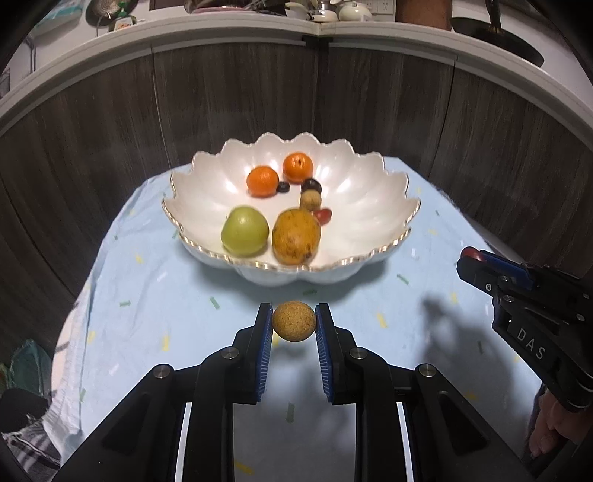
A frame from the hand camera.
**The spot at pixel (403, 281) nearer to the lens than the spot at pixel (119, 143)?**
Yes.

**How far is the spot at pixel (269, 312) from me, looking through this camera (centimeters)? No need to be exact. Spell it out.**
Eleven centimetres.

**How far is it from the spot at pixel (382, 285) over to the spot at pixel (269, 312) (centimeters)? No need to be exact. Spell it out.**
Fifteen centimetres.

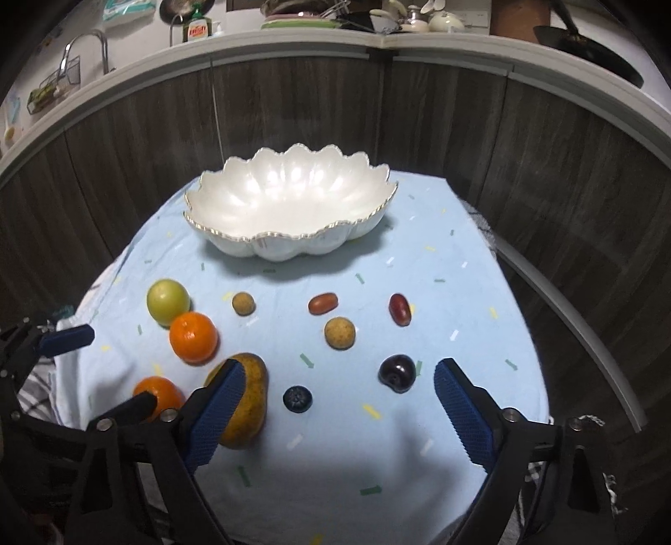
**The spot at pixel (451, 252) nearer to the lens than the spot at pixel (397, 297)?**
No.

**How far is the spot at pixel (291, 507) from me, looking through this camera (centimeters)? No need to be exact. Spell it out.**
Thirteen centimetres.

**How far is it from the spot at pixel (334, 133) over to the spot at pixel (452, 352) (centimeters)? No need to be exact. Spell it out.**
Sixty-three centimetres.

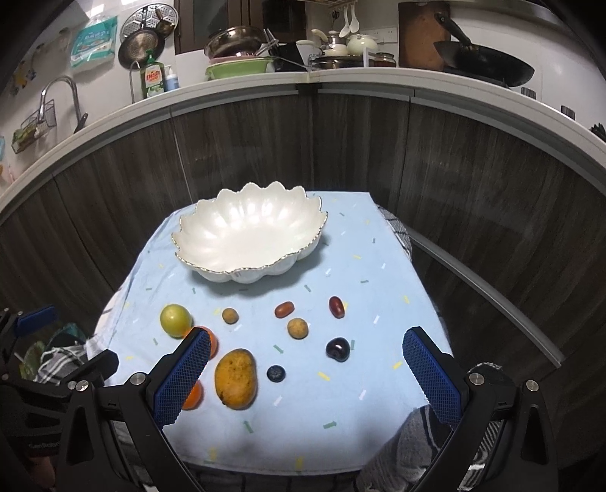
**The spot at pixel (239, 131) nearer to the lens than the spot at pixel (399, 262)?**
No.

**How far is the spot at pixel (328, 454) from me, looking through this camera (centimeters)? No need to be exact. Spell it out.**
Eighteen centimetres.

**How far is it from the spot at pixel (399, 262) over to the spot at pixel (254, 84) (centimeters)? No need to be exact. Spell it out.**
Sixty centimetres.

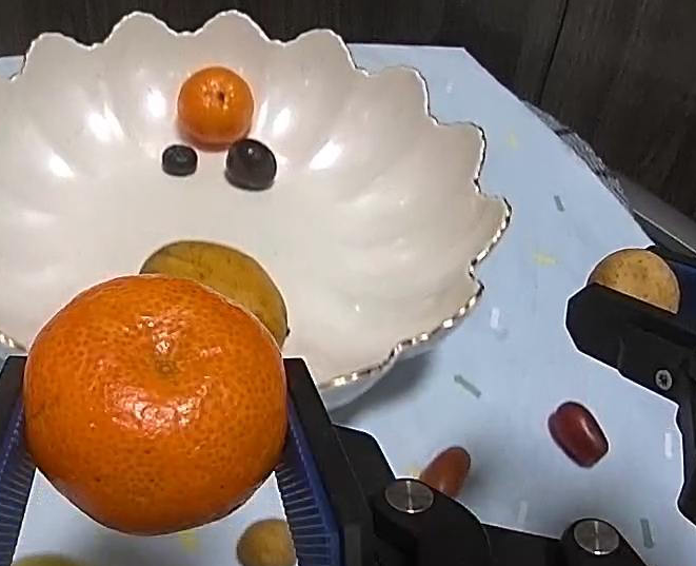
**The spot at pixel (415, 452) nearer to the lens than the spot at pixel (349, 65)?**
Yes.

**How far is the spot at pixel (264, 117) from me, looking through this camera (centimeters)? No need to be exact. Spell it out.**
Forty centimetres.

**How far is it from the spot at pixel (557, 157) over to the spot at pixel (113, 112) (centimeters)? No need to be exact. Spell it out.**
Thirty-one centimetres.

